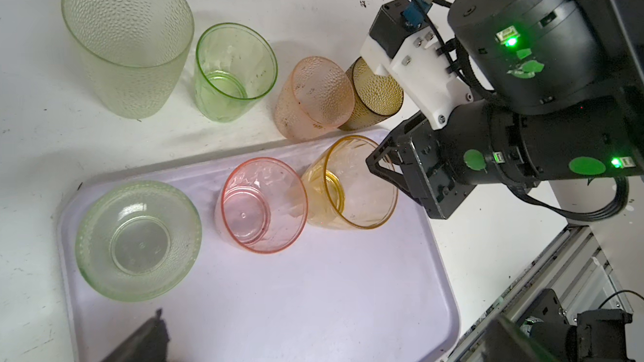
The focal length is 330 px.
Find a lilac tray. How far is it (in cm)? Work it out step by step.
Pixel: (319, 325)
Opposite edges: (72, 337), (443, 269)
Span in pixels = √((443 − 72)² + (337 − 269)²) = 377 px
True span ≈ 39.1 cm
Depth = focal length × true span / span in pixels = 330 × 39.1 / 377 = 34.2 cm
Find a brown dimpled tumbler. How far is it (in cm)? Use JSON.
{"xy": [299, 111], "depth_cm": 31.3}
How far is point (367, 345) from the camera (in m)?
0.36
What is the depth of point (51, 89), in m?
0.29
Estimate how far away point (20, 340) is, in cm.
23.4
